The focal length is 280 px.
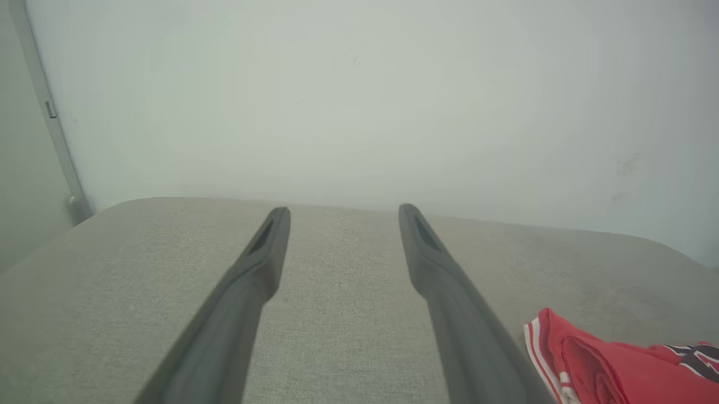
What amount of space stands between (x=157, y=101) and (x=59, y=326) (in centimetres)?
52.5

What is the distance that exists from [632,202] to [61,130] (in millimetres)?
1502

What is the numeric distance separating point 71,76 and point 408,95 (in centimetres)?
75.7

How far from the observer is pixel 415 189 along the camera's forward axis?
70.1 cm

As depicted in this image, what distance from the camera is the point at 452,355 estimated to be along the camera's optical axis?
0.062 m

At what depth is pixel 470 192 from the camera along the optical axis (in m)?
0.710

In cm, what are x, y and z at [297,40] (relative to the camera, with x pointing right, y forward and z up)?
(-12.3, 56.4, 31.3)

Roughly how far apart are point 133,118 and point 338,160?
19.17 inches

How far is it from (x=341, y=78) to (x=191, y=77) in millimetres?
324

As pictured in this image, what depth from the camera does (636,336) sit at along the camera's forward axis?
292 millimetres

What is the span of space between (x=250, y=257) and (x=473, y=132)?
0.668 m

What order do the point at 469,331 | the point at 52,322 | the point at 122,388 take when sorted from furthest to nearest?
the point at 52,322, the point at 122,388, the point at 469,331

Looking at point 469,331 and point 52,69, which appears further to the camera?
point 52,69

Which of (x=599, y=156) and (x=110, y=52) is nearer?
(x=110, y=52)

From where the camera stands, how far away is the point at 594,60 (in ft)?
1.944

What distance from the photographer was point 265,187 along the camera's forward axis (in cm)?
69.8

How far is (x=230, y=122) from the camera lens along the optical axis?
0.633m

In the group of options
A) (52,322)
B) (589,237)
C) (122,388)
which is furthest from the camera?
(589,237)

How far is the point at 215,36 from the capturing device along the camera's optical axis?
1.834 ft

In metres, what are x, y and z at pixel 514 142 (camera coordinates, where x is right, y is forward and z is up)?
(0.380, 0.660, 0.121)

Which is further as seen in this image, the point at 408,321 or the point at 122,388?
the point at 408,321

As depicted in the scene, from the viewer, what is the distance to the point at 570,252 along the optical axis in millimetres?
445

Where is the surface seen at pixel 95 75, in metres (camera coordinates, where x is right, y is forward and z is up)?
(-0.579, 0.587, 0.259)
